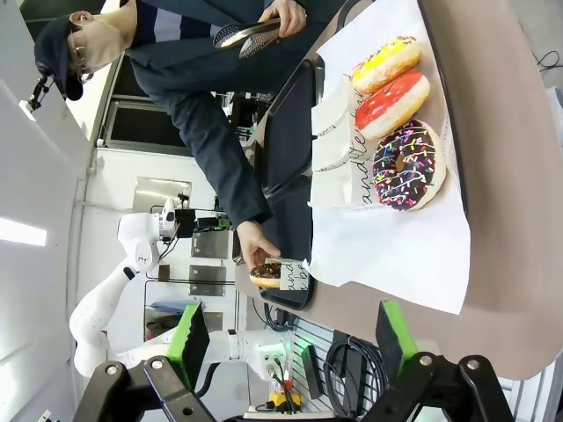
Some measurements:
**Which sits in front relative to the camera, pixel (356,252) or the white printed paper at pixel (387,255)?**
The white printed paper at pixel (387,255)

